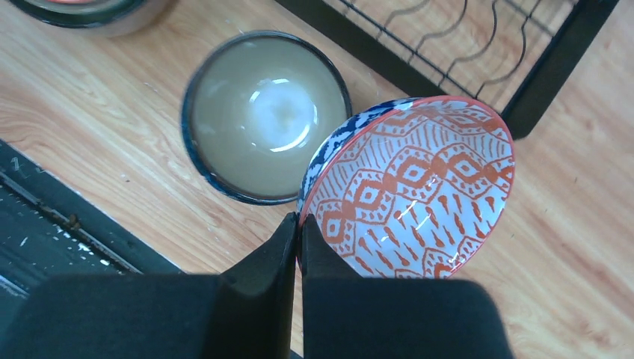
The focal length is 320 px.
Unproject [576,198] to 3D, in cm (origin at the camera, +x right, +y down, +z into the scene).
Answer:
(27.5, 2.2, 33.4)

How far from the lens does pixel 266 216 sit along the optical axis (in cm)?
30.6

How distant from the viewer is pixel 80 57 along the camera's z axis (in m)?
0.285

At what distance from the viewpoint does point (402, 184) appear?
0.192 meters

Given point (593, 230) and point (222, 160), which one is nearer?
point (222, 160)

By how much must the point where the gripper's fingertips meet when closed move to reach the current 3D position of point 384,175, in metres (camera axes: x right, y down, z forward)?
(0.047, -0.021, 0.040)

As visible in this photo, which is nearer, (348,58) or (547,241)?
(348,58)

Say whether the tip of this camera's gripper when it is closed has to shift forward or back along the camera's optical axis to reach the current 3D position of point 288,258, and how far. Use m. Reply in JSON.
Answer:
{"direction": "back", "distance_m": 0.057}

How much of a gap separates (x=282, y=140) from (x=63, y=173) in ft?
0.670

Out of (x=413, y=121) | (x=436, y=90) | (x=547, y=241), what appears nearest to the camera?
(x=413, y=121)

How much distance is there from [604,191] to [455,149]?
11.36 inches

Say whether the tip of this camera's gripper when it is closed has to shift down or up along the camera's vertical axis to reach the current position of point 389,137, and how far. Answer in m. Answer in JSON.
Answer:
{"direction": "up", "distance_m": 0.040}

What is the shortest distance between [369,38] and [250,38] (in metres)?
0.093

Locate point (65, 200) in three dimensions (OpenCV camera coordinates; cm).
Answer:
(-22.9, 2.1, 29.4)

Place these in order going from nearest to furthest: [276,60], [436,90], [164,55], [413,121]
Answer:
1. [413,121]
2. [276,60]
3. [436,90]
4. [164,55]

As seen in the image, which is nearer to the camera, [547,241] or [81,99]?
[81,99]

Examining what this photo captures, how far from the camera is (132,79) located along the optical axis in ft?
0.951

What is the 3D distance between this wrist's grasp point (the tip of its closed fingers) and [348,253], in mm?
53

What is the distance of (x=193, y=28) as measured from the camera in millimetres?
292

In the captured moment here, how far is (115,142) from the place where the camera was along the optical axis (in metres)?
0.291

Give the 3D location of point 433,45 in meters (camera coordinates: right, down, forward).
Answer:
(0.114, -0.127, 0.306)

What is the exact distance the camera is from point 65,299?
0.107 ft

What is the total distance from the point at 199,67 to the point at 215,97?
2.3cm

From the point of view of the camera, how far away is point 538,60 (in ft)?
0.984

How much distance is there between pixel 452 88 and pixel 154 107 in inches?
10.94

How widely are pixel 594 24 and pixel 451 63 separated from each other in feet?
0.377

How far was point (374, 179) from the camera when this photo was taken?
190 mm
